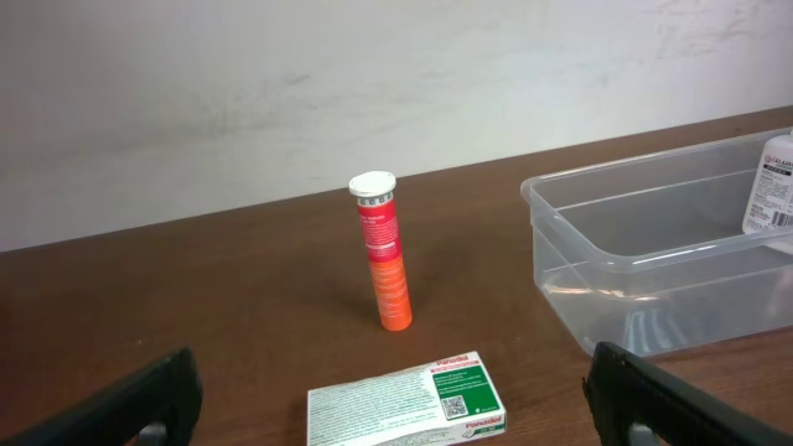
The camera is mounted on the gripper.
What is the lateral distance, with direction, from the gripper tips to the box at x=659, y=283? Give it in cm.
I'd say 16 centimetres to the right.
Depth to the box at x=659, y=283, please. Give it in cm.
Somewhere near 24 centimetres.
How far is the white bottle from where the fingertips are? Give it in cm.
My estimate: 43 centimetres.
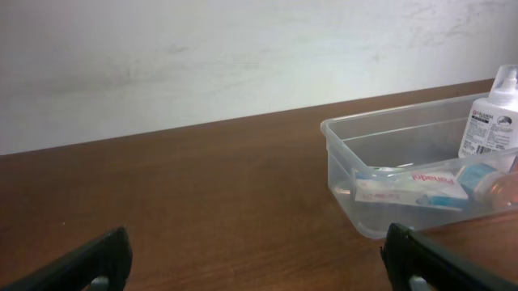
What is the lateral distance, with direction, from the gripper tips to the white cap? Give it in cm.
I'd say 31 centimetres to the right.
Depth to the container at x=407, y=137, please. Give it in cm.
Somewhere near 38 centimetres.
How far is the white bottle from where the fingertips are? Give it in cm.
My estimate: 40 centimetres.
